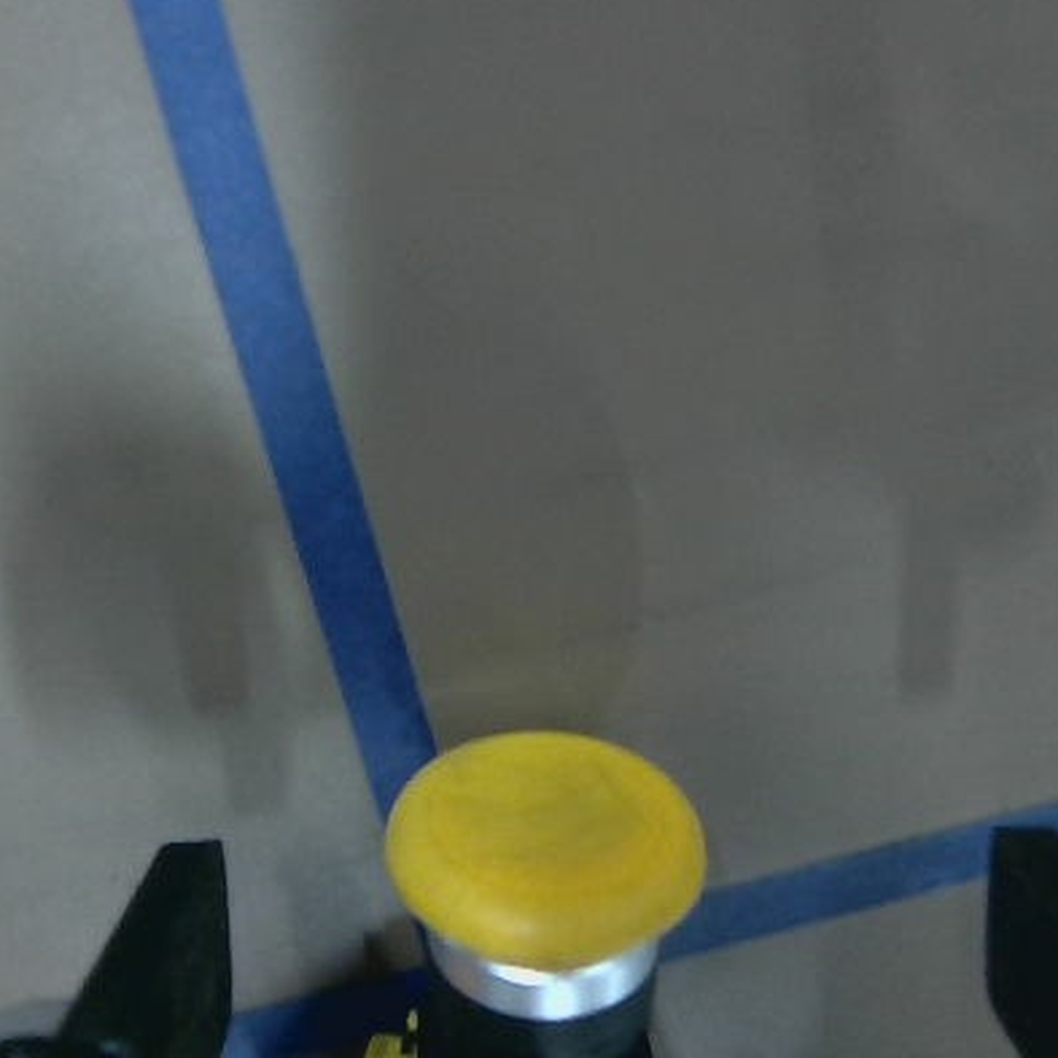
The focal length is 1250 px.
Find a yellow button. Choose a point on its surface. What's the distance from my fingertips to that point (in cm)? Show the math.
Where the fingertips would meet: pixel (596, 864), depth ~ 16.0 cm
Yellow button: pixel (542, 849), depth ~ 14.6 cm
Ahead = object depth - fingertip depth = 14.6 - 16.0 = -1.4 cm
Right of the fingertips ~ -0.7 cm
Down from the fingertips ~ -0.7 cm
Total distance = sqrt(ahead**2 + right**2 + down**2) = sqrt((-1.4)**2 + (-0.7)**2 + (-0.7)**2) = 1.7 cm
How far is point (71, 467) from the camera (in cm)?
15.6
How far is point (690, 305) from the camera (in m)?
0.158
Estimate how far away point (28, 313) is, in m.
0.151
